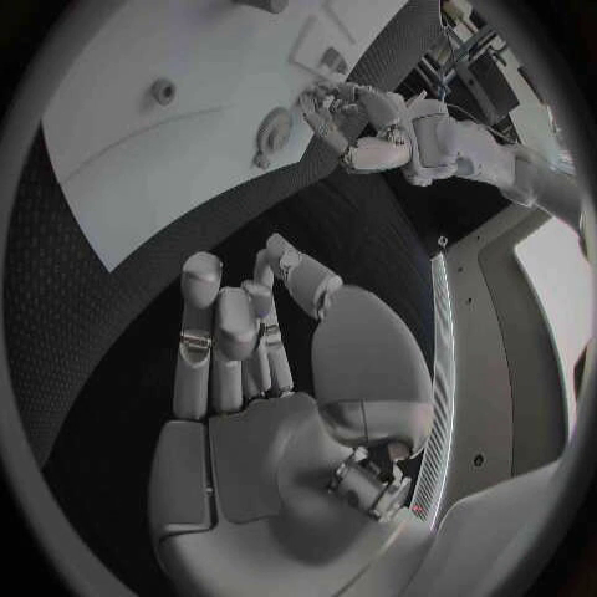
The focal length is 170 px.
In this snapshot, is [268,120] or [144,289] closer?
[268,120]

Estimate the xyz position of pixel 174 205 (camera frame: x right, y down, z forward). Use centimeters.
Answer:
(-13.4, -8.3, 14.8)

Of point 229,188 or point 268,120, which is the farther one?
point 229,188

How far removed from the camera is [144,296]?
0.663 ft

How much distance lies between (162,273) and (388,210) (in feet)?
7.379

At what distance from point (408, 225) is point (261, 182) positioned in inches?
100.46

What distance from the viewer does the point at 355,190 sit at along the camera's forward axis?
147.5 cm

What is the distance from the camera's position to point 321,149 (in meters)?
0.379

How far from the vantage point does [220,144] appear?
142mm

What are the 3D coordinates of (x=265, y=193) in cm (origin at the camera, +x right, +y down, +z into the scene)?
(-6.2, -18.0, 33.0)

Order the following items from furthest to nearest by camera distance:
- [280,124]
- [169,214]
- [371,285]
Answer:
[371,285] > [280,124] > [169,214]

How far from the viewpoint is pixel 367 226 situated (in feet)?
4.519

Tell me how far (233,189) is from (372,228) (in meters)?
1.505

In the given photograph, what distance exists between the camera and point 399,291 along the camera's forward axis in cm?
133.2

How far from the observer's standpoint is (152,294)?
219 mm

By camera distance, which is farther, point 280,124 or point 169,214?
point 280,124

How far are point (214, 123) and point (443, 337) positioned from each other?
225.9 centimetres

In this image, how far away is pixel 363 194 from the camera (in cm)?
156.9

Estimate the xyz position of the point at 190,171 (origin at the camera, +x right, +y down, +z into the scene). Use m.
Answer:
(-0.108, -0.106, 0.135)

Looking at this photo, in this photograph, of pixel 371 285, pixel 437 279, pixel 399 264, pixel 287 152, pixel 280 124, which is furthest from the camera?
pixel 437 279

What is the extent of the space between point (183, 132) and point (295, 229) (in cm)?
87.7

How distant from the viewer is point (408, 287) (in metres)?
1.446

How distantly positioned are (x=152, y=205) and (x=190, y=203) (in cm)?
5.4
